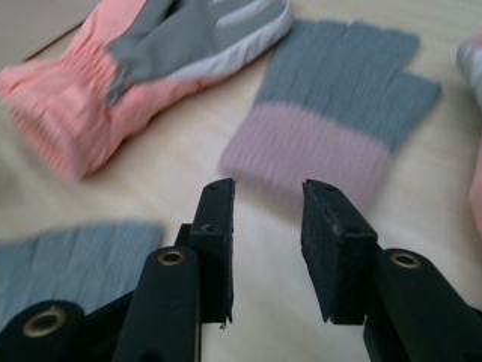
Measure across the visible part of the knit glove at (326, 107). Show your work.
Physical size: about 9.7 cm
Opposite edges: (266, 76), (400, 145)
Size in pixels = sqrt((400 - 266)^2 + (145 - 76)^2) = 151 px
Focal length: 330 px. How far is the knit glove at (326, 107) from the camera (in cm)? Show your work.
Depth = focal length * physical size / size in pixels = 330 * 9.7 / 151 = 21.2 cm
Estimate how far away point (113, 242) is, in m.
0.183
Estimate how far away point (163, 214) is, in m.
0.187
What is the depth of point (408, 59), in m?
0.217
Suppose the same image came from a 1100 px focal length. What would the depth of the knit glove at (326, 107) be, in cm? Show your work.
Depth = focal length * physical size / size in pixels = 1100 * 9.7 / 151 = 70.7 cm
